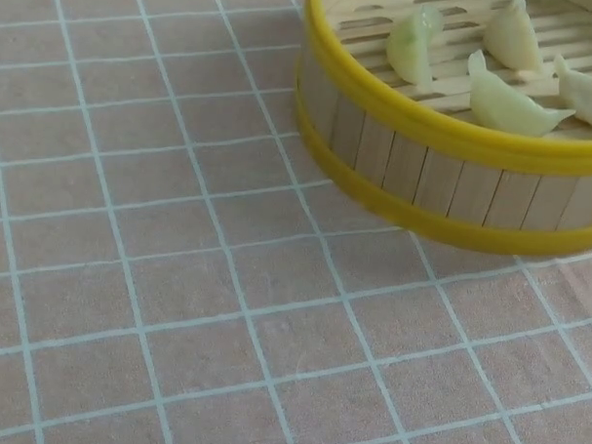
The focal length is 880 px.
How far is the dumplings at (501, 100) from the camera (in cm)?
46.3
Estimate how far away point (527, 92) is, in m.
0.50
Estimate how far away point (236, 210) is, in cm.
46.1
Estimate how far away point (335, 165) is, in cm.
47.3
